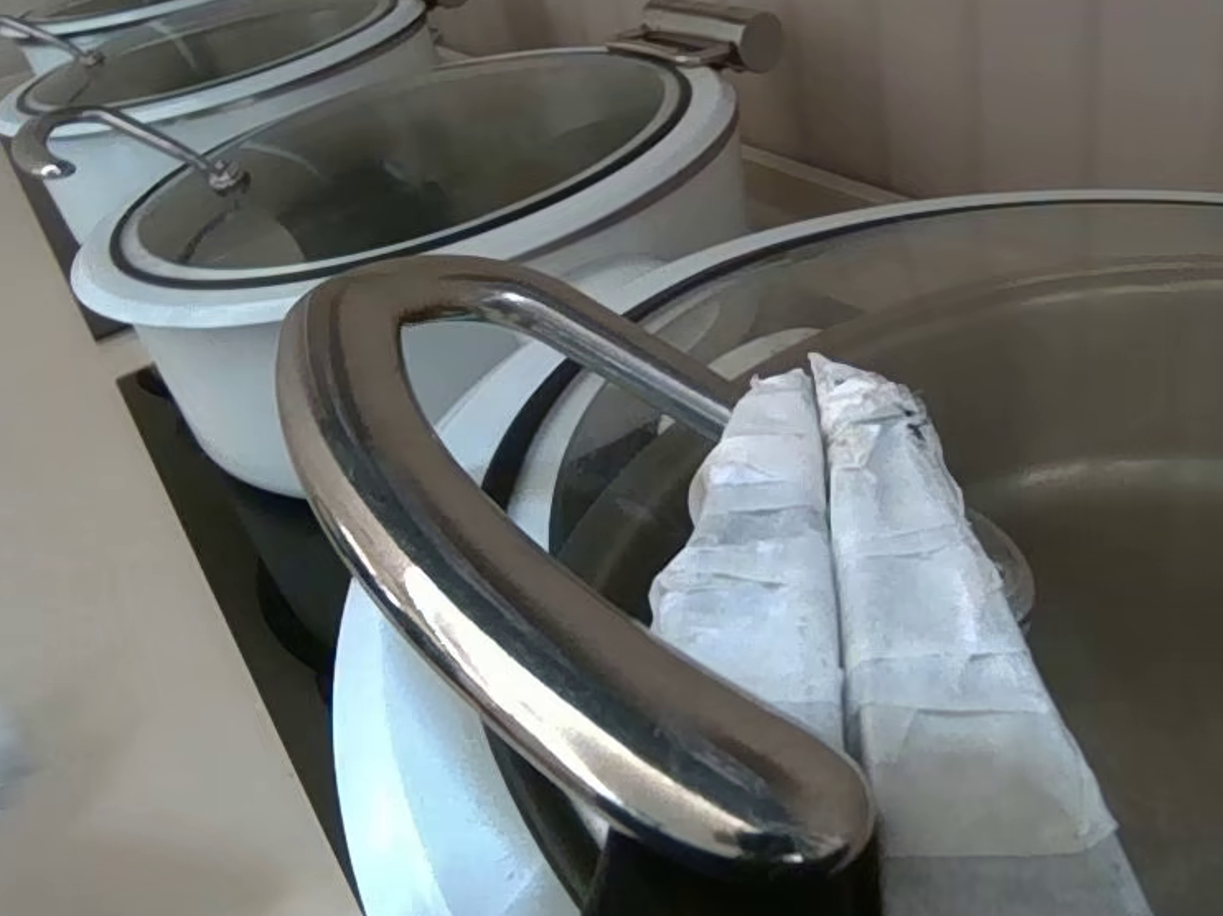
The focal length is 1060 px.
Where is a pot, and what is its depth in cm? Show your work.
Position in the image: (585, 126)
Edge pixels: (163, 376), (770, 17)
Apparent size = √((770 - 163)² + (376 - 17)²) = 705 px
Physical size ≈ 36.3 cm
Distance from the camera = focal length × physical size / apparent size = 1060 × 36.3 / 705 = 54.6 cm
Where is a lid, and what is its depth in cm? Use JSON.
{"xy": [226, 40], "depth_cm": 86.9}
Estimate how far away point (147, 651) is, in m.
0.437
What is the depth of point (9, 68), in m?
1.342
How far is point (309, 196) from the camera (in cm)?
56.8
